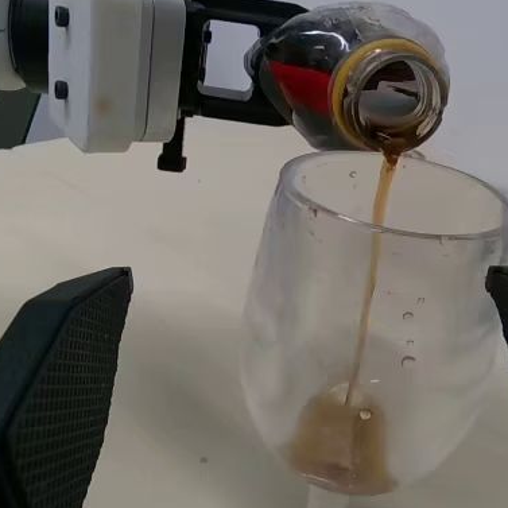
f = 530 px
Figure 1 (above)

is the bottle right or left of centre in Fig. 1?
Right
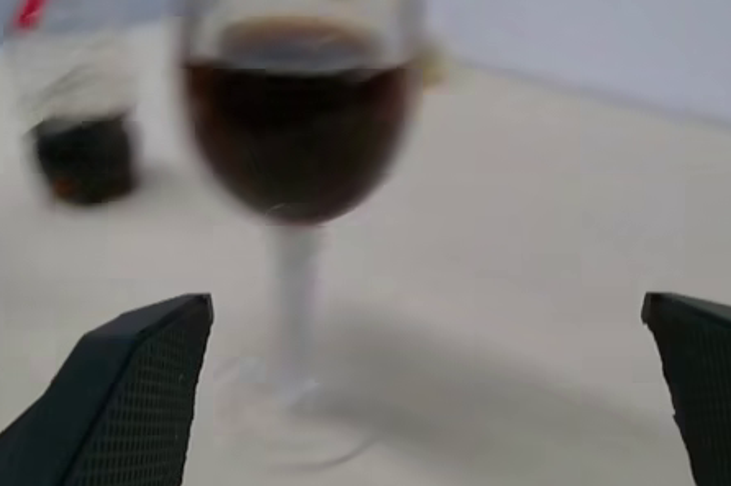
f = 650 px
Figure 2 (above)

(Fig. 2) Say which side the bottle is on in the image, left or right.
Left
